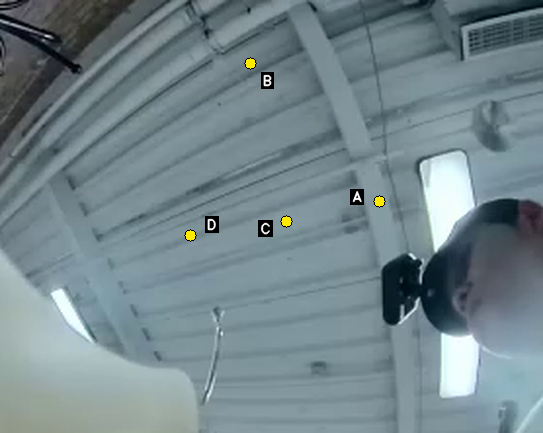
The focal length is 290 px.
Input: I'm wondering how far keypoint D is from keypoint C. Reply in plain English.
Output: Looks like 0.65 metres.
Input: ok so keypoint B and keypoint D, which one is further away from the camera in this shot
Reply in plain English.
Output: The farther one is keypoint D.
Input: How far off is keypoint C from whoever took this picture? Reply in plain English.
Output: Close to 1.88 metres.
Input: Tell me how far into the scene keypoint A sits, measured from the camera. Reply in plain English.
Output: Maybe 1.55 metres.
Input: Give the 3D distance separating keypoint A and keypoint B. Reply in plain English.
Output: About 1.00 metres, straight-line.
